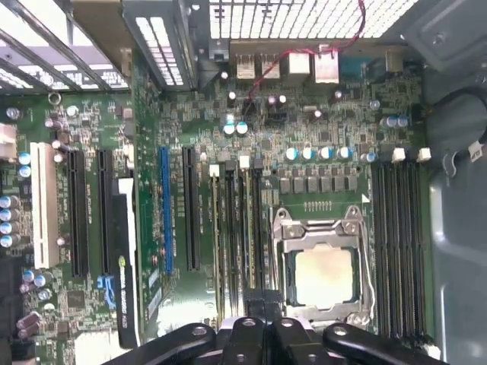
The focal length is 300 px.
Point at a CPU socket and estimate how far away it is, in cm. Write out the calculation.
Location: (323, 262)
Edges: (274, 268), (369, 265)
Size in pixels = sqrt((369 - 274)**2 + (268 - 265)**2) = 95 px
True size ~ 7.3 cm
Distance from the camera = focal length * true size / size in pixels = 300 * 7.3 / 95 = 23.1 cm
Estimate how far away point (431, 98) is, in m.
0.228
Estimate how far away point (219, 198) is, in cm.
22.5
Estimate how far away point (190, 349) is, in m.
0.098
